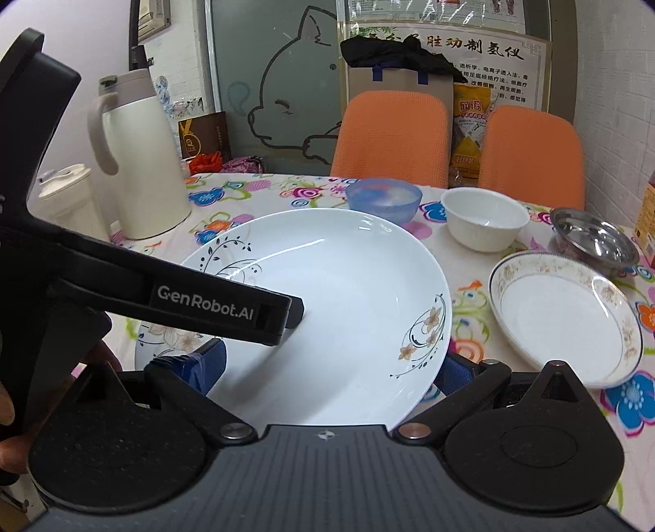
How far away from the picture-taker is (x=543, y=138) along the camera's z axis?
0.694m

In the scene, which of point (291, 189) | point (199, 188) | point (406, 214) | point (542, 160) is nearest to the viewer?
point (406, 214)

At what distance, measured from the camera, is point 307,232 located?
19.6cm

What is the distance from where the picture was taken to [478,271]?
302 mm

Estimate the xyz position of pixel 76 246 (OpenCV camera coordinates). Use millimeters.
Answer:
(-77, -7, 70)

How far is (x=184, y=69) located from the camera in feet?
4.745

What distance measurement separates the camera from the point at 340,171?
93.7cm

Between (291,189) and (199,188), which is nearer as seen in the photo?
(291,189)

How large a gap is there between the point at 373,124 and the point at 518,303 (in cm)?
77.2

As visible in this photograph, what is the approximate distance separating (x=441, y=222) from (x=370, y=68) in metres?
0.926

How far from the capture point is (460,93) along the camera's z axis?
1009 millimetres

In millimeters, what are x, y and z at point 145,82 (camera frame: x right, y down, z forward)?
(-262, -266, 318)

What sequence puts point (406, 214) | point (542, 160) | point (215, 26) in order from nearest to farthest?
point (406, 214)
point (542, 160)
point (215, 26)

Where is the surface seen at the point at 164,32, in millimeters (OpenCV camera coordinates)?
(-1067, -1526, 1315)

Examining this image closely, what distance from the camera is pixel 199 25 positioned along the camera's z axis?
4.037ft

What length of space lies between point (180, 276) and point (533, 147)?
38.45 inches

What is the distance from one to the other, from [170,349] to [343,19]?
1475 mm

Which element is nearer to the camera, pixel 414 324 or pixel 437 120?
pixel 414 324

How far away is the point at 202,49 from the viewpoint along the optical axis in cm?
132.5

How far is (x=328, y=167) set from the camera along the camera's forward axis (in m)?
1.551

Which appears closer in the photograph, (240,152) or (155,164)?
(155,164)

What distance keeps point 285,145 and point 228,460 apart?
1.678 m

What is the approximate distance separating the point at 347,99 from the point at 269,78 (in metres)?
0.481
